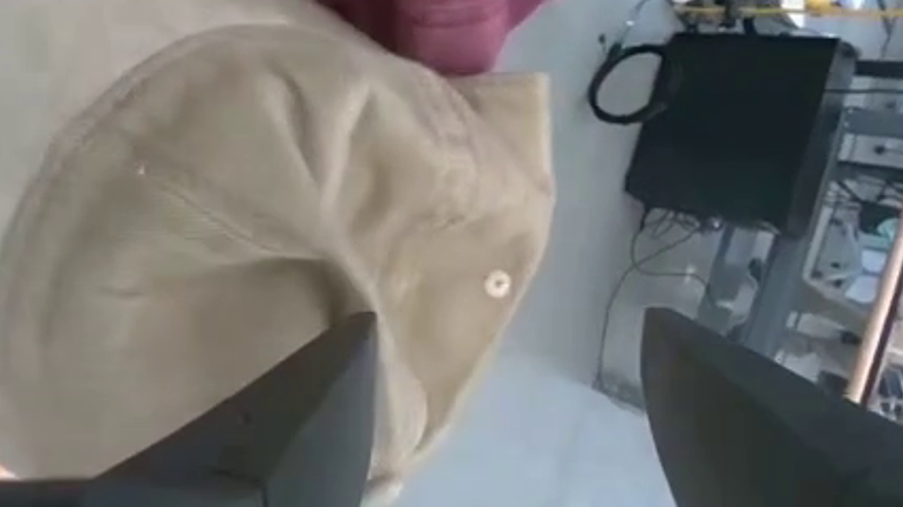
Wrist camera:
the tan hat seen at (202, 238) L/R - Left.
